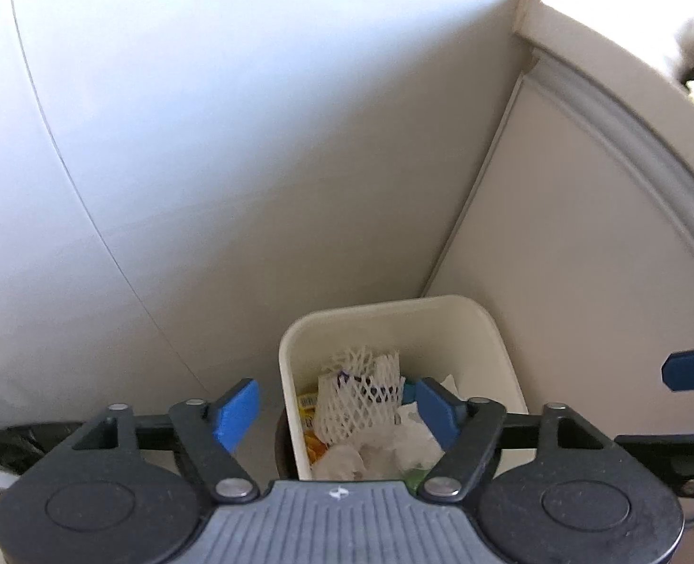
From the viewpoint of this photo, the point at column 624, row 241 is 0.183 meters away.
The nearer to the camera, of the point at column 492, row 300 and the point at column 187, row 417, is the point at column 187, row 417.
Seen from the camera, the point at column 346, row 323 lies at a depth of 0.319 meters.
The straight-line distance between the point at column 389, row 413 and the point at column 244, row 152 is 0.301 meters.
Measured from the camera, the farther of the point at column 265, row 5 and the point at column 389, row 413 is the point at column 389, row 413.
The distance of the point at column 492, row 300 from the point at column 346, row 323 is about 0.152 meters.
The distance between the camera and the point at column 244, row 152 comes out to 0.210 meters.
The estimated distance from the point at column 265, row 5 to the point at column 624, row 241 is 0.259 meters.
